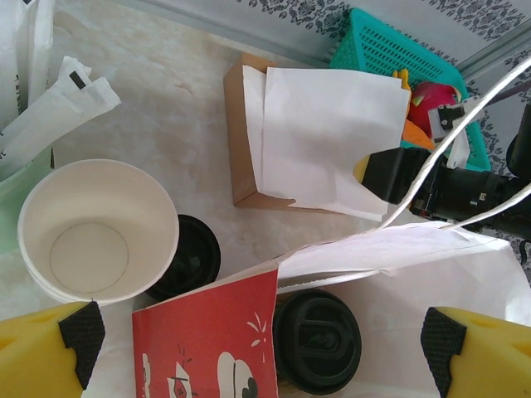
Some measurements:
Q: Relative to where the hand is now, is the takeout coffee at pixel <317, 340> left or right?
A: right
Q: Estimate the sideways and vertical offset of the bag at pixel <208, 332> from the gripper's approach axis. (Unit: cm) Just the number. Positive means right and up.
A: -3.0, -7.3
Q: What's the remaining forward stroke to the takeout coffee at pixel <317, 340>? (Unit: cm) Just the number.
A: 13.7
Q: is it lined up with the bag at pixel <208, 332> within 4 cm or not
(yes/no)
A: No
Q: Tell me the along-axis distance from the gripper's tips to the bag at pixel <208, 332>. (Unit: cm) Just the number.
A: 6.1
